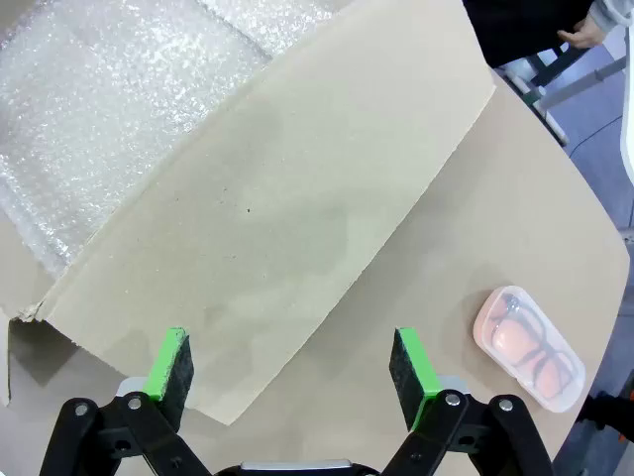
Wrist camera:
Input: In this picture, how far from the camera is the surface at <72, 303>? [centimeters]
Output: 12.7 cm
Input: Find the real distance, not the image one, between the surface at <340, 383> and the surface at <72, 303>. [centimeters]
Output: 18.7 cm
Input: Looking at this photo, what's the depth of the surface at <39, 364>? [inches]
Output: 7.6 in
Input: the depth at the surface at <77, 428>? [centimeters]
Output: 7.0 cm
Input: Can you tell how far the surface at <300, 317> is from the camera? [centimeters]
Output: 20.5 cm
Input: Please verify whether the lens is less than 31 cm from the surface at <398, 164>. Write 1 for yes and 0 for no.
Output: 1
